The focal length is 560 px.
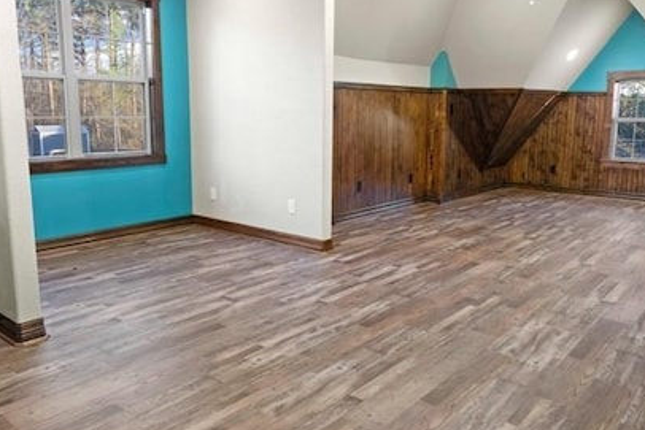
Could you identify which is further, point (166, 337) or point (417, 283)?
point (417, 283)

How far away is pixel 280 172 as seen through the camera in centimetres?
528

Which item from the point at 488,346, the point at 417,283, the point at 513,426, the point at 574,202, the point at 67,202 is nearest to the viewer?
the point at 513,426

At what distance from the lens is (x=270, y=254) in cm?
496

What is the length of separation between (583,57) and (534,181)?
2.09 metres

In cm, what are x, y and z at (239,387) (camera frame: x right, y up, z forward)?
(-39, -81, 264)

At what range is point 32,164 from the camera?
479cm

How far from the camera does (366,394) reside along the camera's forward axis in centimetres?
260

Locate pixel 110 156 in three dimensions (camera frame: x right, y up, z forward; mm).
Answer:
(-2028, 564, 5345)

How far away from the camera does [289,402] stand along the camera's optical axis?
2.52m

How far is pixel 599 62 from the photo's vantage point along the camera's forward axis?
323 inches

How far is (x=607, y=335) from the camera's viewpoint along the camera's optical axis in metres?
3.27

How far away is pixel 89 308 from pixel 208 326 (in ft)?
2.83

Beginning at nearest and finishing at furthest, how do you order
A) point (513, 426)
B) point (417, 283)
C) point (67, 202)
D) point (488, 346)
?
point (513, 426), point (488, 346), point (417, 283), point (67, 202)

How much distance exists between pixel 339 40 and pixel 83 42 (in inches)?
100

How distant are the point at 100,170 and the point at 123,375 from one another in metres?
3.02

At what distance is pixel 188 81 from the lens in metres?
5.92

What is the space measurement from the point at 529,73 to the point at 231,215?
14.8 ft

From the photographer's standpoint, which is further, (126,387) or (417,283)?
(417,283)

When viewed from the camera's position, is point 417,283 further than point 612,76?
No

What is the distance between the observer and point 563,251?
5.18 m

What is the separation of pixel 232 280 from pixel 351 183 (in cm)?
269

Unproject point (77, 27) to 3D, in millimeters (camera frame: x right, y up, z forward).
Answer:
(-2204, 1684, 4998)
